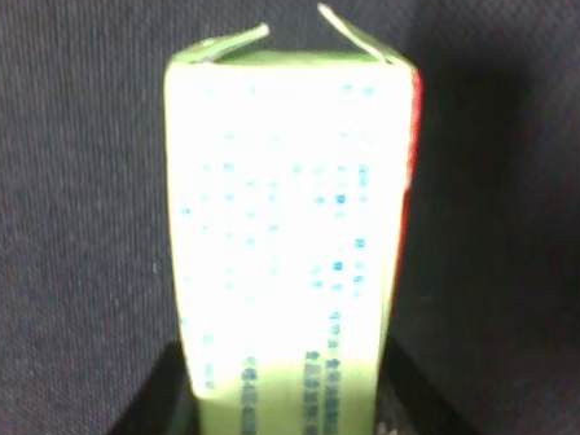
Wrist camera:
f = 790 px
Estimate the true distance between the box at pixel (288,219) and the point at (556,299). 136 mm
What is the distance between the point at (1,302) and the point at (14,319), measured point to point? 6 mm
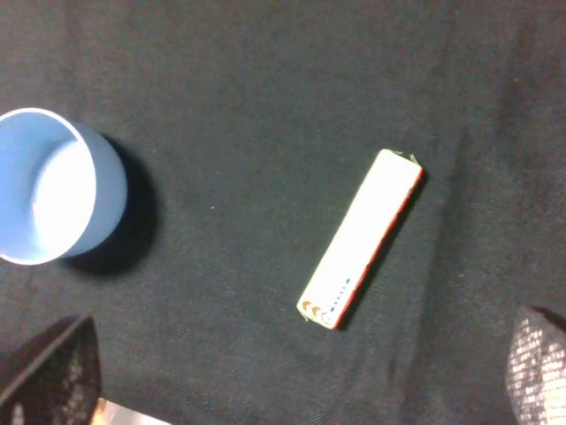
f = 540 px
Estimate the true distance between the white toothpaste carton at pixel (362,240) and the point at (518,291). 105 mm
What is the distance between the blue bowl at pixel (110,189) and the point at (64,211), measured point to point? 69 mm
